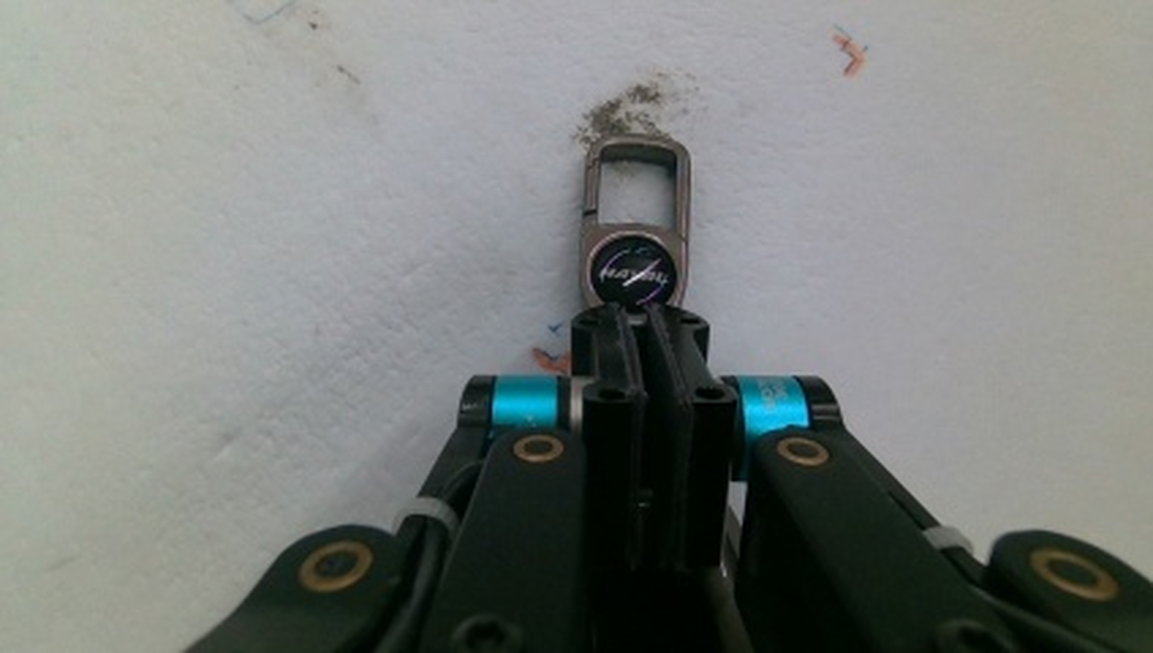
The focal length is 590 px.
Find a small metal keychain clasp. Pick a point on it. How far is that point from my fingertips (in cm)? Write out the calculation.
Where the fingertips would meet: at (627, 365), depth ≈ 11.4 cm
Small metal keychain clasp: at (634, 254), depth ≈ 10.7 cm
Forward = object depth − fingertip depth = 10.7 − 11.4 = -0.7 cm
Right of the fingertips ≈ 0.1 cm
Down from the fingertips ≈ -2.1 cm
Total distance = √(forward² + right² + down²) = √((-0.7)² + 0.1² + (-2.1)²) = 2.2 cm
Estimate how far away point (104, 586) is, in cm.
10.7
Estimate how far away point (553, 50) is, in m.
0.14
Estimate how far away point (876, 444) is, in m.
0.12
